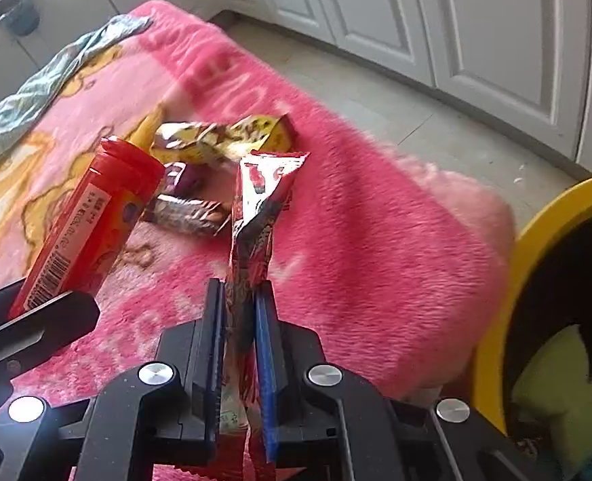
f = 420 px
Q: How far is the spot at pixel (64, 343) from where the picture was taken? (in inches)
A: The depth is 5.2 inches.
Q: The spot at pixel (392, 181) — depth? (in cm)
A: Roughly 24.9 centimetres from the viewpoint.
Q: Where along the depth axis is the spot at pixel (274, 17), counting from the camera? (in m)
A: Maybe 1.386 metres.
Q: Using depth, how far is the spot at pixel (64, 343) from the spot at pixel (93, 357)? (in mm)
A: I get 134 millimetres.
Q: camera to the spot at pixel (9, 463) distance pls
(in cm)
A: I'd estimate 5.0 centimetres.
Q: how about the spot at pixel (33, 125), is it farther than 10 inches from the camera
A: yes
